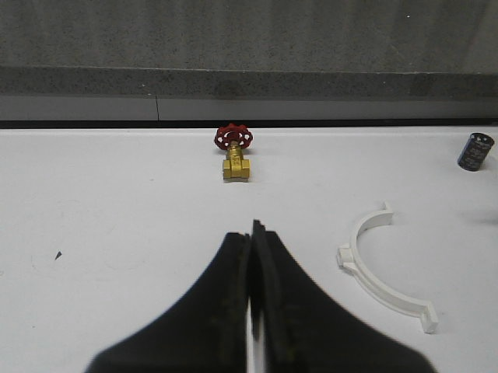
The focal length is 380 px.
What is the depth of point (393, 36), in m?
0.645
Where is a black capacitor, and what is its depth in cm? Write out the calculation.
Pixel: (479, 143)
Edge pixels: (466, 169), (484, 134)
Size in the image = sqrt((484 - 466)^2 + (169 - 134)^2) = 39 px
Physical size ≈ 5.3 cm
Depth = focal length * physical size / size in the image = 380 * 5.3 / 39 = 51.6 cm
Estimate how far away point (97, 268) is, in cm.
37.9
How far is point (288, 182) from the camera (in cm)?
49.6
